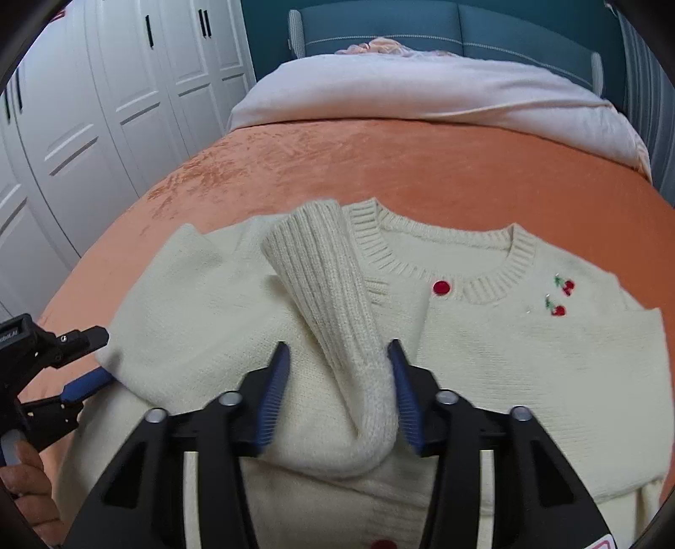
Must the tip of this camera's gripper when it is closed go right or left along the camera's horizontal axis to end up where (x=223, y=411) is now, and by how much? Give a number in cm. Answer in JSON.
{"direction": "left", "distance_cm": 3.8}

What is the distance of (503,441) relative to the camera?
0.060 metres

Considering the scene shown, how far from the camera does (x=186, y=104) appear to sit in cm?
100.9

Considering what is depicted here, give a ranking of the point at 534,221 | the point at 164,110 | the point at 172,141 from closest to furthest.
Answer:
the point at 534,221, the point at 164,110, the point at 172,141

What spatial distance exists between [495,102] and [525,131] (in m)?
0.122

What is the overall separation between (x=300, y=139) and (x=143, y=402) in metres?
0.558

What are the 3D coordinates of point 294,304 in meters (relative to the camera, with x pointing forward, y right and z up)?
(0.155, -0.027, -0.012)

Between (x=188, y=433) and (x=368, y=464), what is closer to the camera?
(x=188, y=433)

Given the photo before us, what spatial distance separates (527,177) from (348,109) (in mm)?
495

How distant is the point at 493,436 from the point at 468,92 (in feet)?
2.503

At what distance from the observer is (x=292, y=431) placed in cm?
10.9

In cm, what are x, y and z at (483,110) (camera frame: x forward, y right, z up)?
(50.2, 38.4, 46.5)

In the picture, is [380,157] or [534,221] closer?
[534,221]

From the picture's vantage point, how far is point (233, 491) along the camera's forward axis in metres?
0.042

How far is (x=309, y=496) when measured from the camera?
0.097m

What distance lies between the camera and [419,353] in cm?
14.6

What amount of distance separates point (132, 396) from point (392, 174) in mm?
396

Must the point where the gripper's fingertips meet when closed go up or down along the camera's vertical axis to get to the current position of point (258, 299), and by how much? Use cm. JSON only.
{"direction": "up", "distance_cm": 2.6}

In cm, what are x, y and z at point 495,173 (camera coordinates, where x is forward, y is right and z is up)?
(33.8, 25.1, 17.8)

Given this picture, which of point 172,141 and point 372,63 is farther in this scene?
point 172,141

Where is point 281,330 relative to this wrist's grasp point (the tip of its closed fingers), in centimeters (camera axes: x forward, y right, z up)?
(1.3, -3.4, 1.1)

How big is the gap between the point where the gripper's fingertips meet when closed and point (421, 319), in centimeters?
5.5

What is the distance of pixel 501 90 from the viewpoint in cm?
47.2

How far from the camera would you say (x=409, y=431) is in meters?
0.074

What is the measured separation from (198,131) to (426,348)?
1.651m

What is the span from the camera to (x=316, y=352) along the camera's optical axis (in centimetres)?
13.7

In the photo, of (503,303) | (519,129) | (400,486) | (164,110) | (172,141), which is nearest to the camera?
(400,486)
